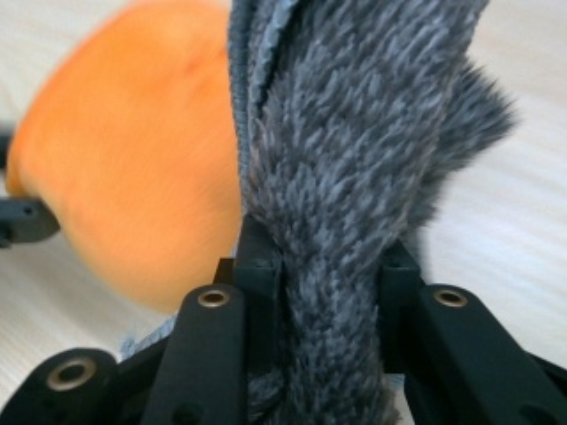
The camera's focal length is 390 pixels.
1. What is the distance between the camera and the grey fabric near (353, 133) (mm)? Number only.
71
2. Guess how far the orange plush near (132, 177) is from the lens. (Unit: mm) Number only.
108
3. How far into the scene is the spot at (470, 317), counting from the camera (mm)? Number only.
66
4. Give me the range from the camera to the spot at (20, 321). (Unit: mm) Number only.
196
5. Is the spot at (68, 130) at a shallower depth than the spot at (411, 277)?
Nope
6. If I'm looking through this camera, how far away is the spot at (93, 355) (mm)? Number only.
60
